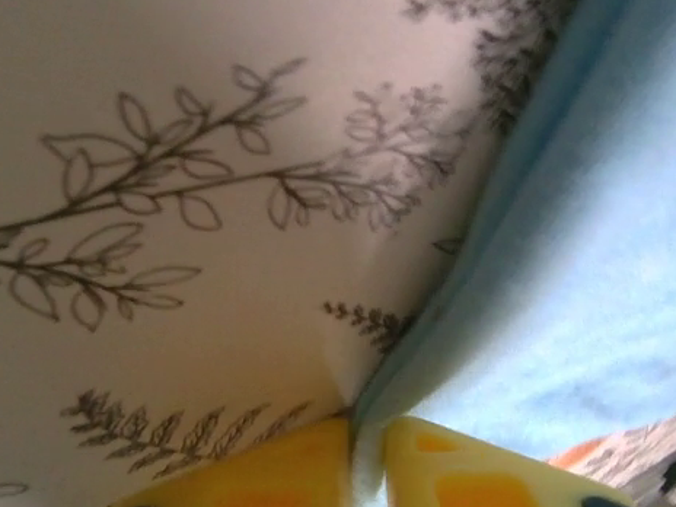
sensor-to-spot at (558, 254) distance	7.0cm
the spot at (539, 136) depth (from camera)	6.3cm
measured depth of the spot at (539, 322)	8.3cm
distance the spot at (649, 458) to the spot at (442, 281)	30.9cm
